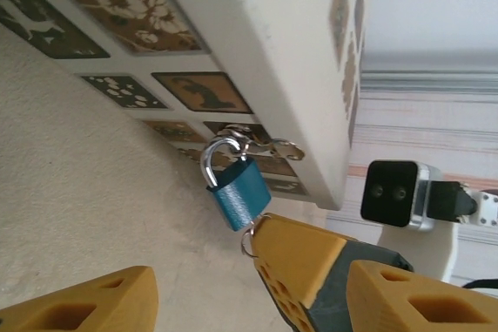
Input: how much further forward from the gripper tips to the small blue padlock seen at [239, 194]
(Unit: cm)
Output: Roughly 5.5 centimetres.
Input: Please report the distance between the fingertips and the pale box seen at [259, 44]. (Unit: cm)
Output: Roughly 6.3 centimetres.
